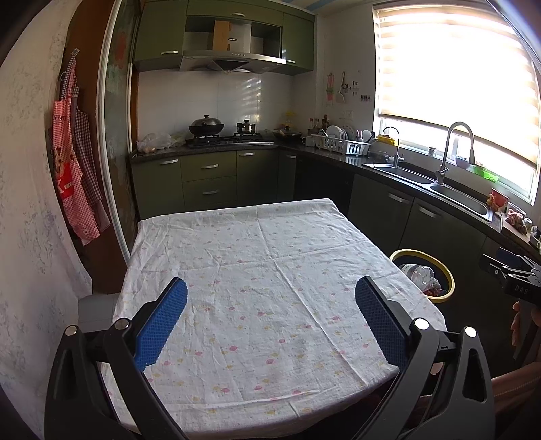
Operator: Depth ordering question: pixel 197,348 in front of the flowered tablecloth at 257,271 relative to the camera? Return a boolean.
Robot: True
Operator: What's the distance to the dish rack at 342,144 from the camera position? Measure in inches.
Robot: 55.5 inches.
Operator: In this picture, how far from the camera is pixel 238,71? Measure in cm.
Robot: 172.1 centimeters.
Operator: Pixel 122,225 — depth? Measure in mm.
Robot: 1019 millimeters.
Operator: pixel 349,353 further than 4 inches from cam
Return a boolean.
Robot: True
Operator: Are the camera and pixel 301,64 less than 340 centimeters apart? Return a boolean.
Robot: True
